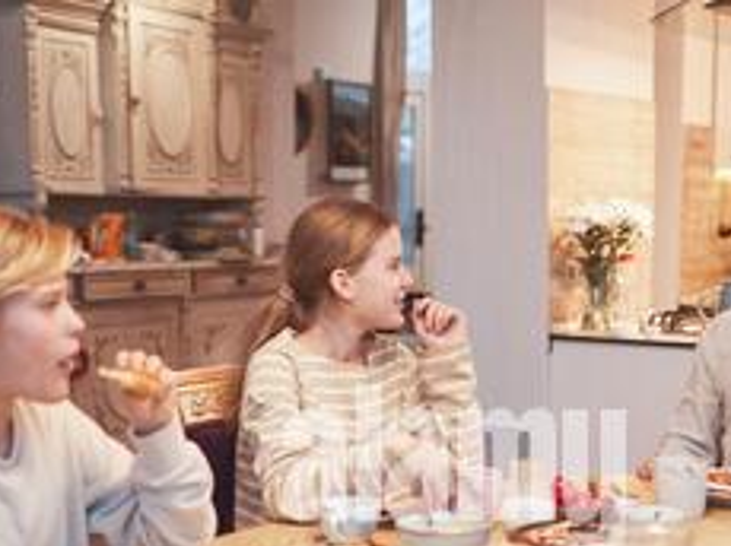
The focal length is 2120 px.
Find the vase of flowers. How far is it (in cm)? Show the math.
Position in the image: (605, 252)
Edge pixels: (592, 328), (611, 201)
Apparent span = sqrt((611 - 592)**2 + (328 - 201)**2) = 128 px
True span ~ 29.2 cm
Depth = focal length * true span / apparent span = 2120 * 29.2 / 128 = 483.6 cm
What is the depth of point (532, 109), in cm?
476.0
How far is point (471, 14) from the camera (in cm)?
480.6
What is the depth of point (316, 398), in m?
3.102
